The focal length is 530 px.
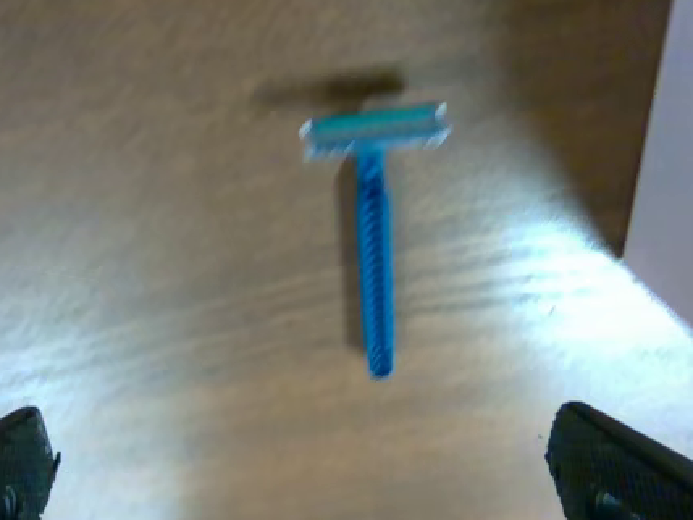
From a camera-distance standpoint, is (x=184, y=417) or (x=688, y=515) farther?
(x=184, y=417)

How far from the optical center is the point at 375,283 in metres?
0.200

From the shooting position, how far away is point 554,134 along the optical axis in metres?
0.187

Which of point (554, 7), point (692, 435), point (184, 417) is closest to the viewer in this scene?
point (554, 7)

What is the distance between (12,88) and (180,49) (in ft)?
0.177

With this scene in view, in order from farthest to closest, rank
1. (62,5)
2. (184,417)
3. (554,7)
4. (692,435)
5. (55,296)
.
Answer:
(692,435) > (184,417) > (55,296) > (554,7) > (62,5)

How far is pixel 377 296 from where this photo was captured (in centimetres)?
20.2

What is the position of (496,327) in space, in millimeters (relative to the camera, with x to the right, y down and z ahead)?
(64, 29, 231)

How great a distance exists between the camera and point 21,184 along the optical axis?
0.169 metres

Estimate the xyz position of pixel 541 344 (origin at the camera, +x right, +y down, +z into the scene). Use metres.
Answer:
(0.086, 0.037, 0.240)

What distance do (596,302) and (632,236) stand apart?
3.4cm

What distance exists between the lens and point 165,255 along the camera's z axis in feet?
0.627

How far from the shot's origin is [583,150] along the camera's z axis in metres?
0.192

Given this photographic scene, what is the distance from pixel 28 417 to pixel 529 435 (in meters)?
0.245

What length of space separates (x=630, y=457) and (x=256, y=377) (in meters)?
0.172

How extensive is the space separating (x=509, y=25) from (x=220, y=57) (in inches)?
3.56

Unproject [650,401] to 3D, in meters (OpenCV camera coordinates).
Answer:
(0.149, 0.070, 0.270)

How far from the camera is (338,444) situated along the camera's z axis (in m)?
0.258

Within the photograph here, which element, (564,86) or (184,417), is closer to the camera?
(564,86)

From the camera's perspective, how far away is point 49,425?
228 millimetres

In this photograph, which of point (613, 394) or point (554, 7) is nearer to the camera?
point (554, 7)

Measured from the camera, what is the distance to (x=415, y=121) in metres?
0.159

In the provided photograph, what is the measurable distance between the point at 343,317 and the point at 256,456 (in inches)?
3.65
